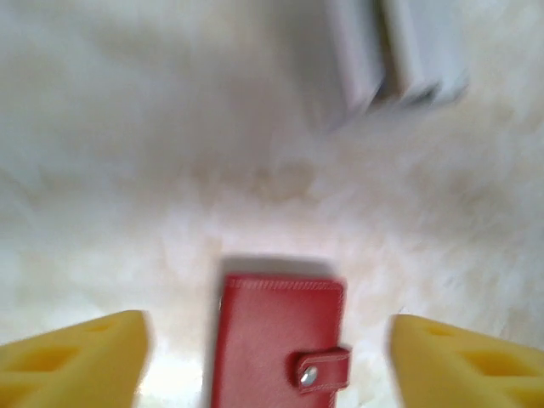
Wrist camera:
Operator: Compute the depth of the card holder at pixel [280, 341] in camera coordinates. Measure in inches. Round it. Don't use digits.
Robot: Seven inches.
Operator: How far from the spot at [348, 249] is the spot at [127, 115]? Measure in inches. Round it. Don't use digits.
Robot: Six inches.
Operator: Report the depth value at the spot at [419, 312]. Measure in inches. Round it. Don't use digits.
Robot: Ten inches.
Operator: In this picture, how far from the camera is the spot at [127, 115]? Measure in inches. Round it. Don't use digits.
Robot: Seven inches.
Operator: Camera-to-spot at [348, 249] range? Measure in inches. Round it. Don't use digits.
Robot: Nine inches.
